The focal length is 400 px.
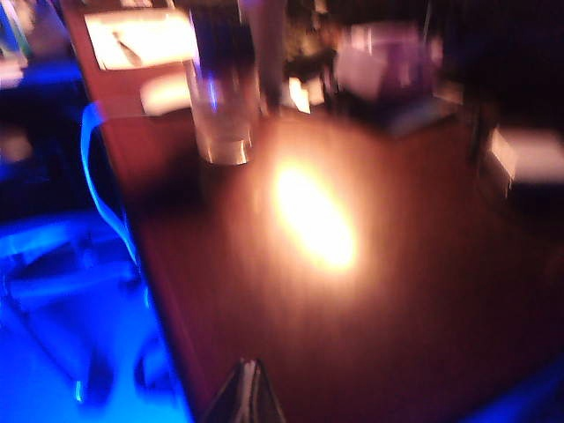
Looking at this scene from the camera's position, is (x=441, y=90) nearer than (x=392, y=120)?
No

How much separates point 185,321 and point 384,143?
350 millimetres

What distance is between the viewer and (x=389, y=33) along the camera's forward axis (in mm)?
590

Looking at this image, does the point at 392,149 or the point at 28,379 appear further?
the point at 28,379

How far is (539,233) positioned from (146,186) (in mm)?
389

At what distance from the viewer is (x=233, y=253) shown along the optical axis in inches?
13.40

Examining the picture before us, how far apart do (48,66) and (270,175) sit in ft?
3.19

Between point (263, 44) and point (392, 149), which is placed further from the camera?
point (263, 44)

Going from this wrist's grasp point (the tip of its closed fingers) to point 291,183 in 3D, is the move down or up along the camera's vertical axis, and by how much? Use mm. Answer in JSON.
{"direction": "up", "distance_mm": 66}

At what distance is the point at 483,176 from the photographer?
458mm

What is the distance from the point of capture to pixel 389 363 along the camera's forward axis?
26.0cm

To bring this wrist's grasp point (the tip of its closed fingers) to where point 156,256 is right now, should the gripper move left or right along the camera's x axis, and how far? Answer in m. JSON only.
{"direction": "left", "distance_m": 0.100}

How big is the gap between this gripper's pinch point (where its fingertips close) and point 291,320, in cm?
19.5

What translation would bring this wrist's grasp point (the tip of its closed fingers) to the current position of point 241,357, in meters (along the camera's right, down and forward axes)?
(-0.020, 0.058, 0.164)

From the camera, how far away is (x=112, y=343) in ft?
3.75

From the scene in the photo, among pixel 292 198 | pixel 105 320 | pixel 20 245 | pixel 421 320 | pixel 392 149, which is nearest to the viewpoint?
pixel 421 320

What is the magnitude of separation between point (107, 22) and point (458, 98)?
79.1cm

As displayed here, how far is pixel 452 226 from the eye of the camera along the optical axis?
381mm

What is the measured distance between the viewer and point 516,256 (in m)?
0.35

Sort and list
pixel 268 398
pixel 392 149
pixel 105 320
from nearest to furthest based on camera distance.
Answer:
pixel 268 398 → pixel 392 149 → pixel 105 320

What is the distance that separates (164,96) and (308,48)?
27.0 cm

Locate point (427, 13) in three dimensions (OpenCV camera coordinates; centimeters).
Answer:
(24.4, -34.1, 69.9)

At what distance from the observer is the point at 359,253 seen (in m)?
0.35

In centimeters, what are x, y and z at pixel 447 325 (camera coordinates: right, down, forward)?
(11.4, 8.2, 28.7)

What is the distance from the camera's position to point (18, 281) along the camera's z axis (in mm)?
1032

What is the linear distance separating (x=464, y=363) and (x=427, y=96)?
44.7cm

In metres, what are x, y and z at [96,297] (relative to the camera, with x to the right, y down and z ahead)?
(-0.596, 0.273, 1.261)
